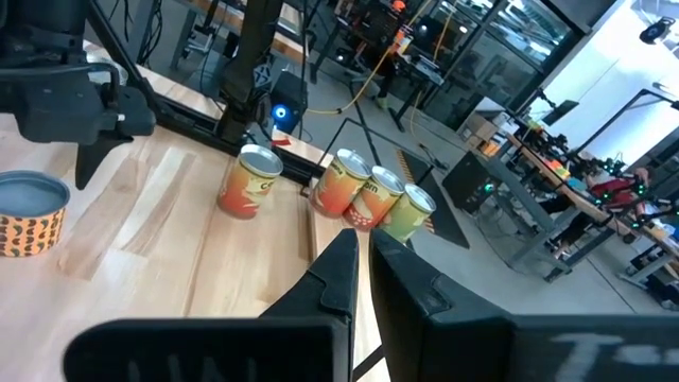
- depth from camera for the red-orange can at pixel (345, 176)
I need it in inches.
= 21.4
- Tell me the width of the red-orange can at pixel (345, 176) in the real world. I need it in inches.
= 2.3
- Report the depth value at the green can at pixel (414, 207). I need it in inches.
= 22.9
